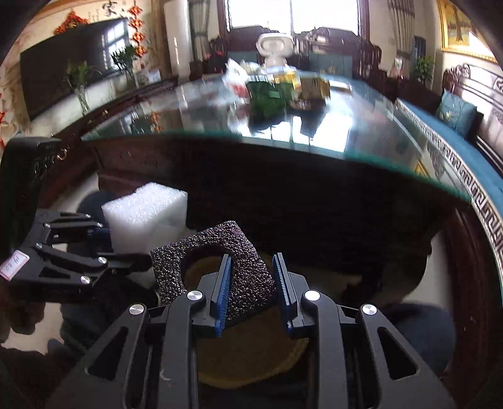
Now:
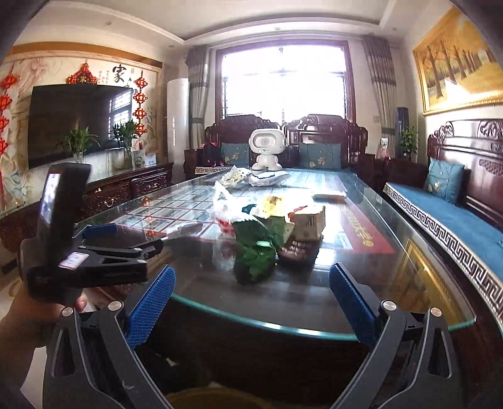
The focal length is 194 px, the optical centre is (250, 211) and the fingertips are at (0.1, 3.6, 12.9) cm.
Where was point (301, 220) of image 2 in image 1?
[306, 83]
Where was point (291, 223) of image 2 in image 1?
[299, 90]
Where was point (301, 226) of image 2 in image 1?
[306, 87]
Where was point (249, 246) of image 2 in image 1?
[261, 97]
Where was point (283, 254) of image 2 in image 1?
[292, 105]
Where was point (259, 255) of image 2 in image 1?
[270, 104]
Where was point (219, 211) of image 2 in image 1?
[234, 79]
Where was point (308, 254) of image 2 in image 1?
[314, 108]
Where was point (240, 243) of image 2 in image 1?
[254, 97]
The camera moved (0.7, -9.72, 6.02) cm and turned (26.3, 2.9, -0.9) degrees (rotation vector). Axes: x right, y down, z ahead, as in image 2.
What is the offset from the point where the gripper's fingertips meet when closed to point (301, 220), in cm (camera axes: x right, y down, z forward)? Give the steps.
Same point in image 1: (306, 83)
Lens distortion: too large to triangulate
Depth ~ 30.6 cm
Right of the camera ~ 8.2 cm
Down from the camera ~ 1.5 cm
Offset = (right, down, depth) - fingertips = (8.2, 1.5, 30.6) - (0.1, 3.6, 12.9) = (8.1, -2.1, 17.7) cm
Between the fingers? no
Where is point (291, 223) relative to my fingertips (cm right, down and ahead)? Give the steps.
Same point in image 1: (299, 90)
Lens distortion: too large to triangulate
Depth ~ 35.5 cm
Right of the camera ~ 7.7 cm
Down from the camera ~ 2.2 cm
Offset = (right, down, depth) - fingertips = (7.7, 2.2, 35.5) - (0.1, 3.6, 12.9) = (7.6, -1.4, 22.6) cm
Between the fingers? no
